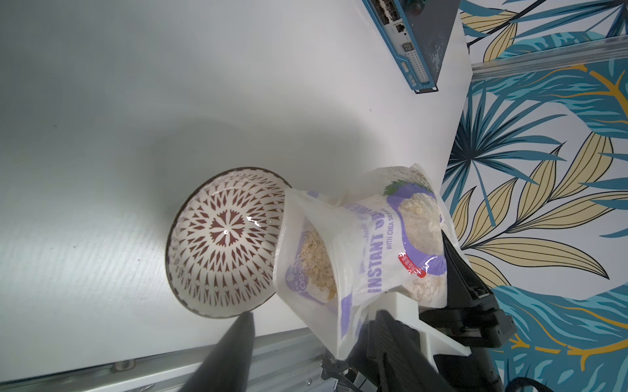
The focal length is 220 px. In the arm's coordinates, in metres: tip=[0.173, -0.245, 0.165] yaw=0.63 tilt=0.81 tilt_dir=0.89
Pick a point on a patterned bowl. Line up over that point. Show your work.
Patterned bowl: pixel (223, 236)
Spot straight below the gripper: (200, 226)
Error right in the picture ≈ 0.020 m
Error up in the picture ≈ -0.017 m
Picture right, in the arm's axes = (cos(yaw), sin(yaw)) = (cos(0.63), sin(0.63)) = (0.808, 0.589)
Picture up, in the arm's axes = (-sin(yaw), cos(yaw)) = (-0.589, 0.808)
Move = error right * picture right + error up * picture up = 0.020 * (0.808, 0.589) + (-0.017) * (-0.589, 0.808) = (0.026, -0.002) m
Target = tip + move = (0.173, -0.245) + (0.026, -0.002) = (0.199, -0.247) m
Distance to move = sqrt(0.026^2 + (-0.002)^2) = 0.026 m
Lined up before moving (within 0.02 m)? 0.026 >= 0.02, so no
